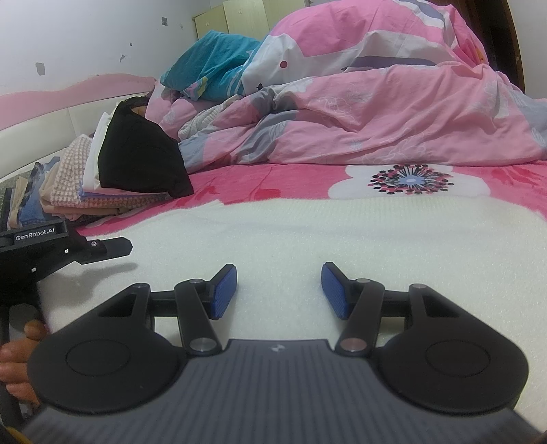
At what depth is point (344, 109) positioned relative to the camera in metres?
0.518

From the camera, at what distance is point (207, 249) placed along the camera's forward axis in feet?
0.676

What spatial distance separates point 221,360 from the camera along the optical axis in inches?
2.06

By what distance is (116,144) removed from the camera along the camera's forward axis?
46.5 centimetres

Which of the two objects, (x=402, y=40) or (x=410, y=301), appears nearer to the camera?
(x=410, y=301)

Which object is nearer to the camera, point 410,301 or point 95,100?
point 410,301

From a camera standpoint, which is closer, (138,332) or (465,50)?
(138,332)

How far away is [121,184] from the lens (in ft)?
1.408

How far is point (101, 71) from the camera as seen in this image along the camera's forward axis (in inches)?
42.89

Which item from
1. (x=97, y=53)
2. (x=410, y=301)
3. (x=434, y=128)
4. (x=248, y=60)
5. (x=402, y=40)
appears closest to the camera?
(x=410, y=301)

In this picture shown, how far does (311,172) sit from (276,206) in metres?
0.188

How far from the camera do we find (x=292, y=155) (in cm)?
52.6

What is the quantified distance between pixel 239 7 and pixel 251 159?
2.076 meters

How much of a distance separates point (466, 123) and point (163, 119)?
877 mm

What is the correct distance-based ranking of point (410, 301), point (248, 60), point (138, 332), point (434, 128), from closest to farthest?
1. point (138, 332)
2. point (410, 301)
3. point (434, 128)
4. point (248, 60)

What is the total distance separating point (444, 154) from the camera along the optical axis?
0.374m

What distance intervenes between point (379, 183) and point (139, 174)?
1.498ft

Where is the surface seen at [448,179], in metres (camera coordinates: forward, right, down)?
(0.327, 0.263, -0.051)

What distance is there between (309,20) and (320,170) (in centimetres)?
47.6

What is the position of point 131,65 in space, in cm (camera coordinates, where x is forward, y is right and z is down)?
(131.4, -99.6, -100.7)

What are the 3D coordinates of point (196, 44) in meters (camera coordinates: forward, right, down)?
(0.671, -0.263, -0.548)

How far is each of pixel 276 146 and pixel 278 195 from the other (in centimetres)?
19.9

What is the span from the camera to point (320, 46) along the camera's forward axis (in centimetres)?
56.8
